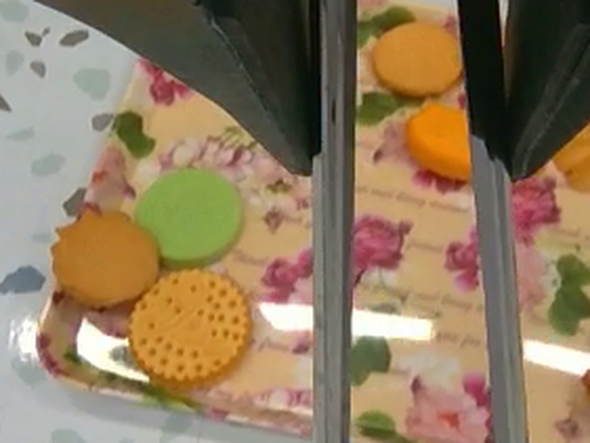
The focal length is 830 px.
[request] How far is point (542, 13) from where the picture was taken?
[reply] 9.8 cm, roughly.
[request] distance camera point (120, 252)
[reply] Depth: 33.7 cm.
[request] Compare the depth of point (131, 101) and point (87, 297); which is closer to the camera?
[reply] Point (87, 297) is closer.
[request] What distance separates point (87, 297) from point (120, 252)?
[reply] Straight line: 2.3 cm.
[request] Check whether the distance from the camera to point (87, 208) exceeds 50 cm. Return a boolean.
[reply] False
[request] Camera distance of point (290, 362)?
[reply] About 33.1 cm from the camera.
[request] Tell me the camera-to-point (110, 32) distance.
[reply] Close to 8.7 cm.
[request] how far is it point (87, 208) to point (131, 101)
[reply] About 5.6 cm apart.
